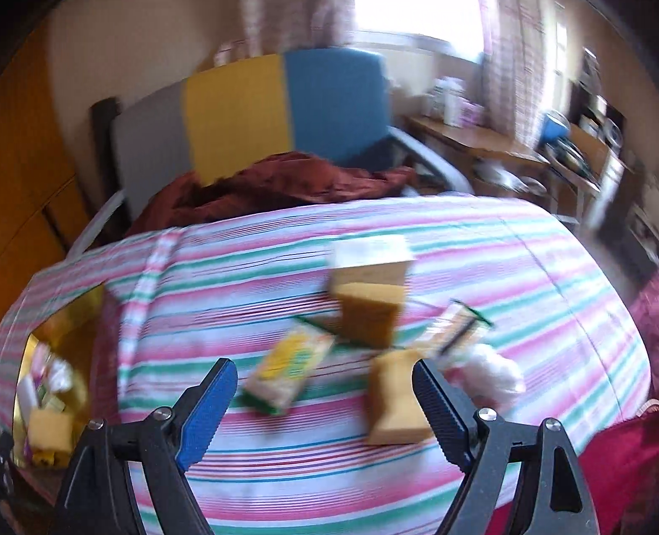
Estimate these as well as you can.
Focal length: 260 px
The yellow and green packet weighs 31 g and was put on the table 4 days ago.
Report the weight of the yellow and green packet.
The yellow and green packet weighs 31 g.

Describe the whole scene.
A table with a striped cloth holds several tan blocks, a yellow and green packet and a gold container with small items in it. Behind it is a chair with grey, yellow and blue sections and a dark red cloth draped on it, with a curtained window and a cluttered side table further back. Two black gripper fingers with blue pads reach in from the bottom.

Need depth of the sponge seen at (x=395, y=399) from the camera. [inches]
It's about 6.8 in away.

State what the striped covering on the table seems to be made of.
Woven fabric

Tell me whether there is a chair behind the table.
Yes, a chair stands behind the table.

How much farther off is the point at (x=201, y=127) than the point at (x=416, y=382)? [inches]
Roughly 26.1 in.

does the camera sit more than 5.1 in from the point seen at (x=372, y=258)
yep

